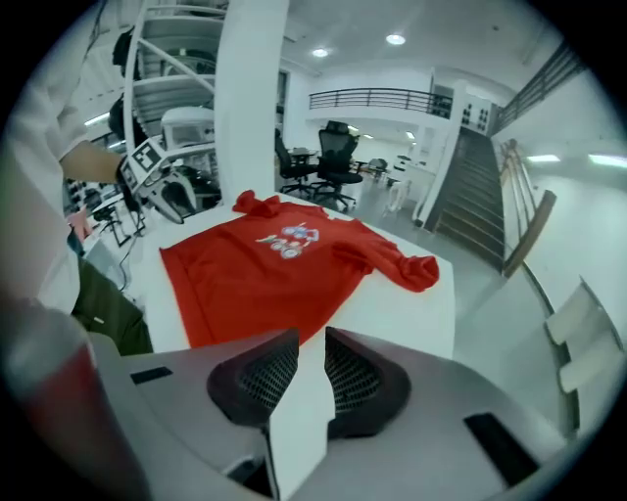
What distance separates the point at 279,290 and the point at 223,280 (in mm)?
104

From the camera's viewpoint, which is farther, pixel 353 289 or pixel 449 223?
pixel 449 223

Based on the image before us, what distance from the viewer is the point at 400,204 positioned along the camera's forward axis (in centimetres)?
222.6

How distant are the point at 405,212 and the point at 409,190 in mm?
444

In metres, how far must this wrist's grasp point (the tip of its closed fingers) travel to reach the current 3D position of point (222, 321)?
0.15

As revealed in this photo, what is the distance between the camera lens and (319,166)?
1.76 meters

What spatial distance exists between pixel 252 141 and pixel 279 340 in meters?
0.85

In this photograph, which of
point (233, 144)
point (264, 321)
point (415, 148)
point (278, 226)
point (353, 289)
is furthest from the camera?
point (415, 148)

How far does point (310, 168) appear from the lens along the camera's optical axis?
2004 millimetres

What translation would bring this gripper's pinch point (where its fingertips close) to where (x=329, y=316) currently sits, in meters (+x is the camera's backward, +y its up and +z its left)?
(-0.096, -0.035, -0.031)

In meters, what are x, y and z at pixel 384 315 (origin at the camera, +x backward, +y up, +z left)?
(-0.221, -0.100, -0.118)

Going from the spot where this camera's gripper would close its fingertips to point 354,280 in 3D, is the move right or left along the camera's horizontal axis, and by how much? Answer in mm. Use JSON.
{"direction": "right", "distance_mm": 81}

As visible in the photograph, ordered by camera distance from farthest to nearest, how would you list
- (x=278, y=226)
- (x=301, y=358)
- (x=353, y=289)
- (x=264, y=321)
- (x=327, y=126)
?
(x=327, y=126) > (x=278, y=226) > (x=353, y=289) > (x=264, y=321) > (x=301, y=358)

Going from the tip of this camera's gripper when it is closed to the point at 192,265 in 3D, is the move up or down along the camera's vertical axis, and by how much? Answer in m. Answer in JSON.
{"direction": "up", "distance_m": 0.032}

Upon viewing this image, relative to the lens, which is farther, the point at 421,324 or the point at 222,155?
the point at 222,155

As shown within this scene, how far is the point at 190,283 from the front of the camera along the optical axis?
21.7 centimetres

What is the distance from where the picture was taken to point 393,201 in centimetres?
229.9

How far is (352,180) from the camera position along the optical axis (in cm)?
168.7

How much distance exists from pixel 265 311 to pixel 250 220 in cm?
32.1

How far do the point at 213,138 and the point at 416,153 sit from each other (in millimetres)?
5914

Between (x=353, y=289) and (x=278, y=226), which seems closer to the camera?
(x=353, y=289)

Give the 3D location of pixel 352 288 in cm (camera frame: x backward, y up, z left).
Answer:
(-24.5, -5.6, -6.6)

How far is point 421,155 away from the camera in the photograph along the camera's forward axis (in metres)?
3.90

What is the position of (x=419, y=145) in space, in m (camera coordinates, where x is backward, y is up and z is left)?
(-3.670, 3.718, -3.599)

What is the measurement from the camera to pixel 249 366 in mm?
65

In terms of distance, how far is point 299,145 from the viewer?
5.43 metres

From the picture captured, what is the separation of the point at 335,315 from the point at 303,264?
0.394 ft
